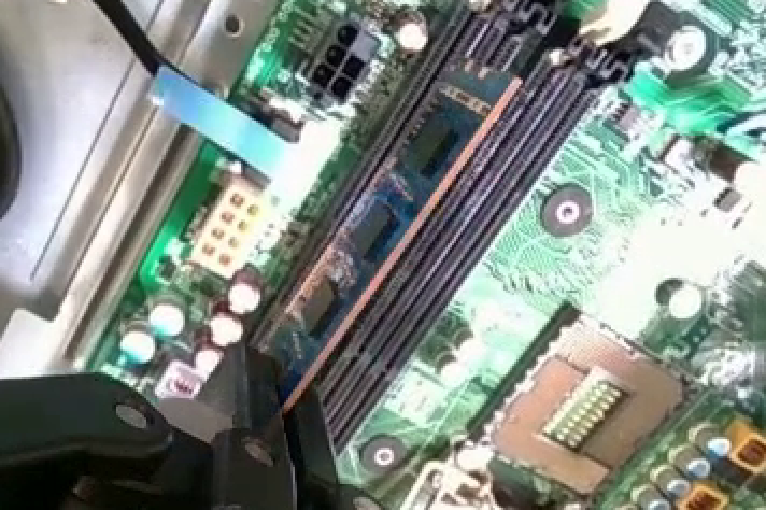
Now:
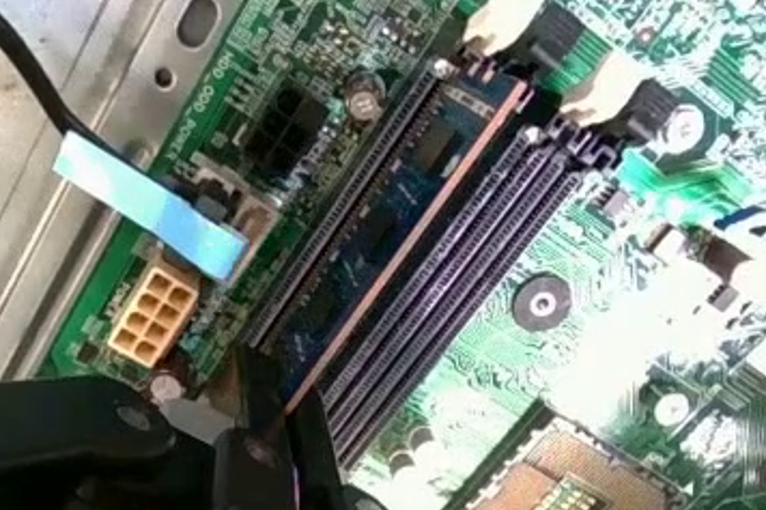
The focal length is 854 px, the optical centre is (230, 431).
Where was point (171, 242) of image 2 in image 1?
[247, 162]
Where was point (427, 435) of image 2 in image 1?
[469, 335]
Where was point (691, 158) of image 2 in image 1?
[695, 73]
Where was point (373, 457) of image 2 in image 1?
[420, 359]
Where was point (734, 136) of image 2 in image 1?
[732, 52]
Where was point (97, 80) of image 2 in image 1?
[174, 31]
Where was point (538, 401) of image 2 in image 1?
[566, 302]
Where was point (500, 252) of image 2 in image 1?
[529, 165]
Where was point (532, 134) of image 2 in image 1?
[555, 56]
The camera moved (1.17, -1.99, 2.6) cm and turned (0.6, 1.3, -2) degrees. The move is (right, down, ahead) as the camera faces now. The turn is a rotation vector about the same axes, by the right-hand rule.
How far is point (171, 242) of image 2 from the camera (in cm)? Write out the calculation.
Same point in image 1: (247, 162)
Lens distortion: small
Without the rotation = (247, 162) rotated by (-0.6, -1.3, 2) degrees = (237, 172)
Parallax in y = 172 - 242 = -70 px
Pixels from centre = 172 - 431 = -259 px
Depth = (focal length * move down - pixels from centre * move ahead) / parallax = (854 * (-1.99) - (-259) * 2.6) / (-70) = (-1699.46 - (-673.4)) / (-70) = -1026.06 / (-70) = 14.7 cm
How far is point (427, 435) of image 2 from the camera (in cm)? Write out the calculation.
Same point in image 1: (469, 335)
Lens distortion: small
Without the rotation = (469, 335) rotated by (-0.6, -1.3, 2) degrees = (451, 353)
Parallax in y = 353 - 435 = -82 px
Pixels from centre = 353 - 431 = -78 px
Depth = (focal length * move down - pixels from centre * move ahead) / parallax = (854 * (-1.99) - (-78) * 2.6) / (-82) = (-1699.46 - (-202.8)) / (-82) = -1496.66 / (-82) = 18.3 cm
